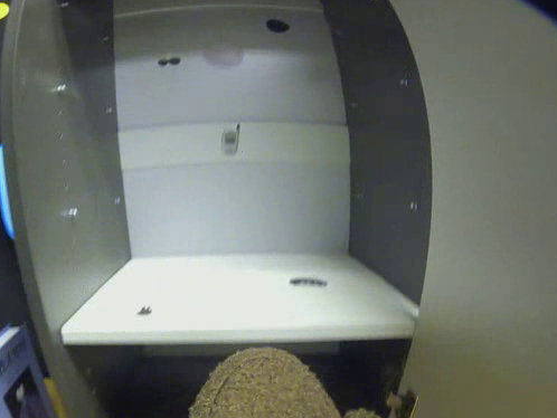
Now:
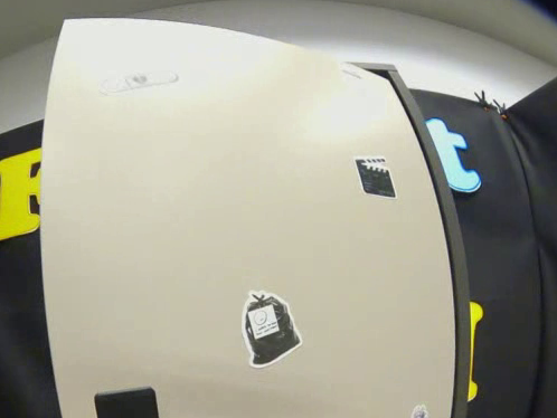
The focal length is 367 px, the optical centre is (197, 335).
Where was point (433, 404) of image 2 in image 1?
moved
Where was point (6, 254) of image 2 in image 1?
out of view
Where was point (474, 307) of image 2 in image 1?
hidden
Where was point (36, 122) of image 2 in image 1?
out of view
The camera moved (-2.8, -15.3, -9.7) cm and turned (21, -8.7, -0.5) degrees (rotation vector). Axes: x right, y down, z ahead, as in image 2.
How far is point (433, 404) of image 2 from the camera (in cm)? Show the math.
In image 1: it moved, so can't triangulate
Depth ≈ 30.5 cm
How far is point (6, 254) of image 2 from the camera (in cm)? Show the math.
In image 1: out of view, so can't triangulate
Depth ≈ 93.4 cm
